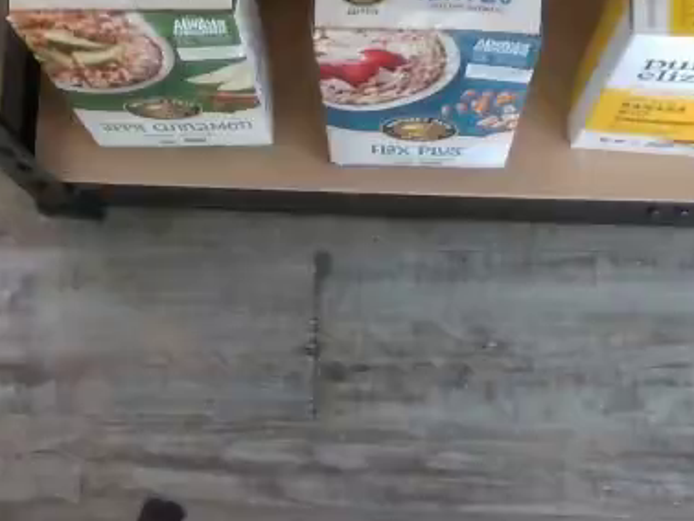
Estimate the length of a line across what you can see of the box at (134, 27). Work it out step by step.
True size ≈ 13.7 cm
Edges: (17, 31), (258, 23)
Size in pixels = √((258 − 17)² + (31 − 23)²) = 241 px
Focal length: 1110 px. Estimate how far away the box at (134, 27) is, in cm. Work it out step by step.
Distance = focal length × true size / size in pixels = 1110 × 13.7 / 241 = 63.1 cm
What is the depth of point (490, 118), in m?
0.696
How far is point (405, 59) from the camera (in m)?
0.630
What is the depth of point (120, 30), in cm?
61.5
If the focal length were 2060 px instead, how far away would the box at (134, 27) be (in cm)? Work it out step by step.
Distance = focal length × true size / size in pixels = 2060 × 13.7 / 241 = 117.1 cm
